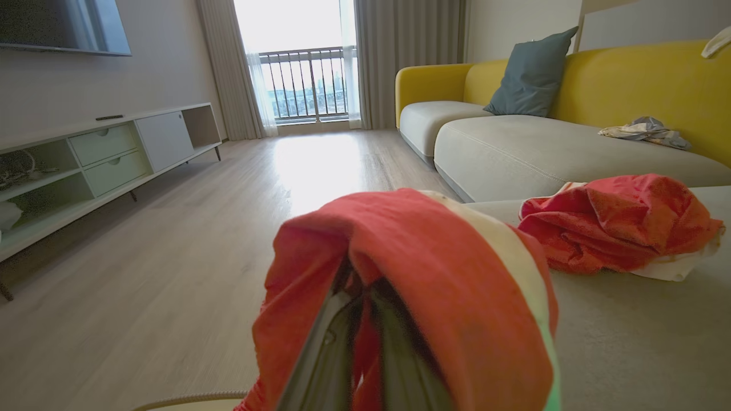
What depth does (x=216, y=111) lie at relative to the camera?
125.60 inches

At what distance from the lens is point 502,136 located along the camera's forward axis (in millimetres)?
1062

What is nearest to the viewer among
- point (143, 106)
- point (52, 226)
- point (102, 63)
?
point (52, 226)

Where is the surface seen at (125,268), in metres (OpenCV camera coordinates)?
(-0.928, 0.238, 1.080)

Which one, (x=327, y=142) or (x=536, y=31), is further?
(x=327, y=142)

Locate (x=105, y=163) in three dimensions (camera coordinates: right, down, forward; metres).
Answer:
(-1.250, -0.208, 1.333)

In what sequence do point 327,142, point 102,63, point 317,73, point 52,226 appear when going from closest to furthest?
point 52,226 < point 102,63 < point 327,142 < point 317,73

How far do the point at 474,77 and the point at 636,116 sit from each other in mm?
1538

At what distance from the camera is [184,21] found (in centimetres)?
264.8

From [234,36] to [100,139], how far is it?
90.23 inches

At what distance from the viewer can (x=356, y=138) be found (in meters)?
2.949

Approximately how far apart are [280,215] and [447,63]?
2992 mm

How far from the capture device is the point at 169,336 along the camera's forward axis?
0.757m

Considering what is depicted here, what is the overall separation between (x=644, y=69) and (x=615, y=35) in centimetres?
56.6

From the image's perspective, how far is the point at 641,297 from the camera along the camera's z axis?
283 mm

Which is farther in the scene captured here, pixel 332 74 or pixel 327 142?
pixel 332 74

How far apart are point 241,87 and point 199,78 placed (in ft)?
1.549

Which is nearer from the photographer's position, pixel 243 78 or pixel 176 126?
pixel 176 126

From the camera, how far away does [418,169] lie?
1.890 metres

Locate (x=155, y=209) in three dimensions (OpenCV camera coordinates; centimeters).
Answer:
(-120.1, 1.9, 160.7)

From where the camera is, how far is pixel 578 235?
0.306 metres

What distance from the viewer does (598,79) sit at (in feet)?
3.782

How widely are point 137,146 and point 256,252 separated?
107.5 cm
